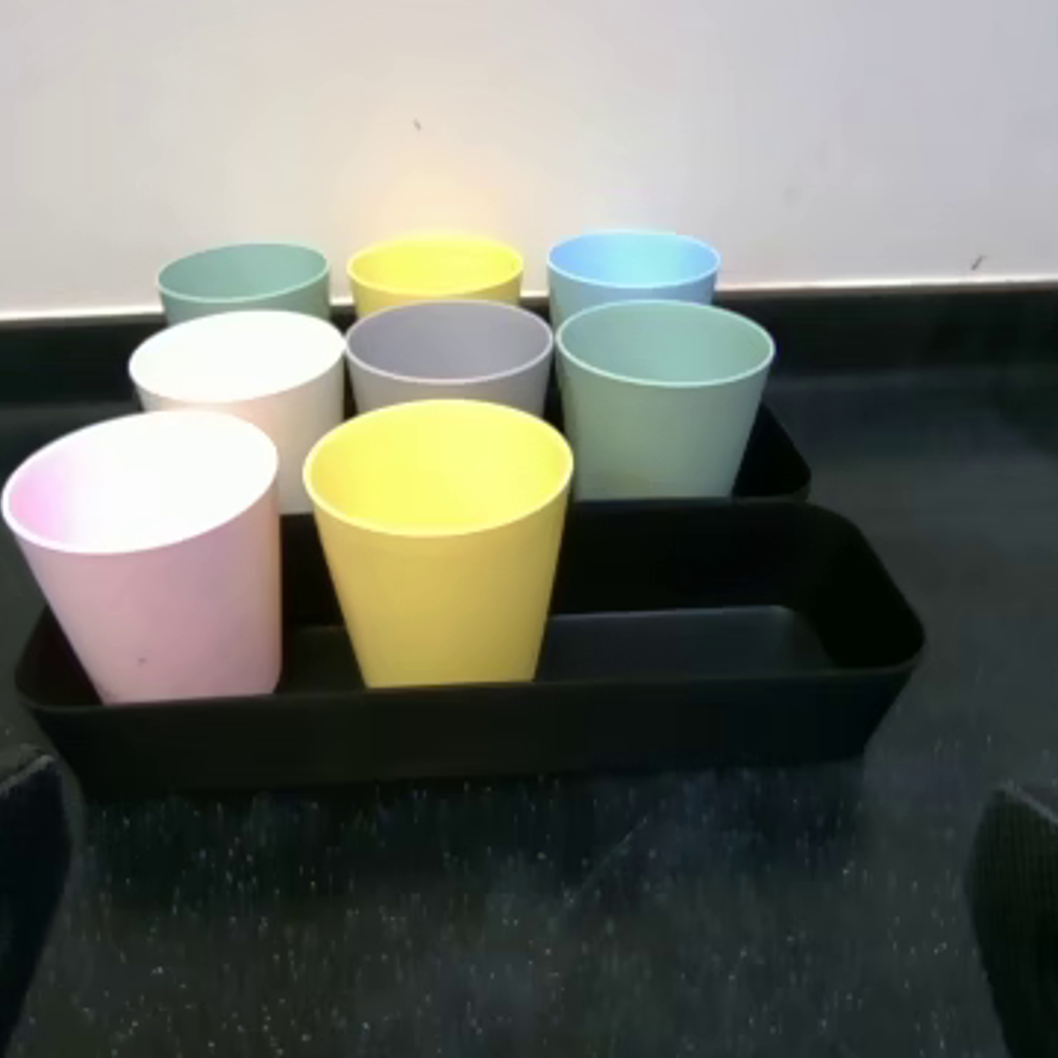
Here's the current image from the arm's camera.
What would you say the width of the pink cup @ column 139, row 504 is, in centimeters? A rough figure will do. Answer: about 7 cm
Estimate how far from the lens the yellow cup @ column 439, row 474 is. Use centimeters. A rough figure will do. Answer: about 30 cm
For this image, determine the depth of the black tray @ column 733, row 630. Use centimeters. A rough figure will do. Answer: about 34 cm
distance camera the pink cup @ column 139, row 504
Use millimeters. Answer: about 289 mm
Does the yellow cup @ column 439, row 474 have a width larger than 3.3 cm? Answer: yep
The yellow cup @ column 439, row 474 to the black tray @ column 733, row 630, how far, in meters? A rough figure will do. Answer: about 0.13 m
